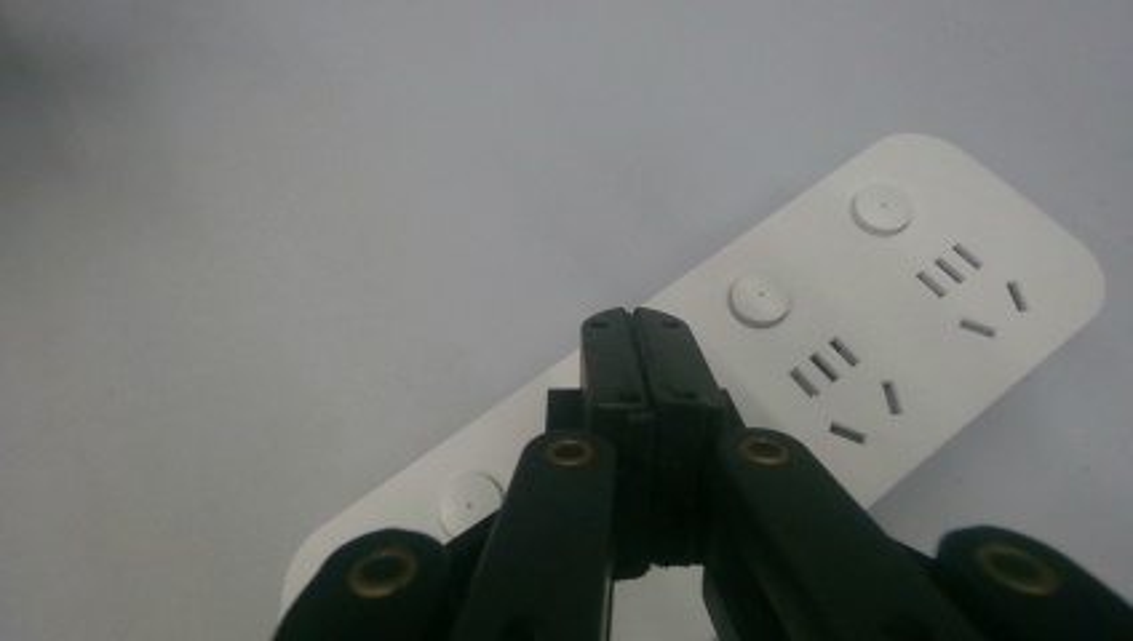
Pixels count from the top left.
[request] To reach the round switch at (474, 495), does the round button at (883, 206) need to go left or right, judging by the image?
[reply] left
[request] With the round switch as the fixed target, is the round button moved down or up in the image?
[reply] down
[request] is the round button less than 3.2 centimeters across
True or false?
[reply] true
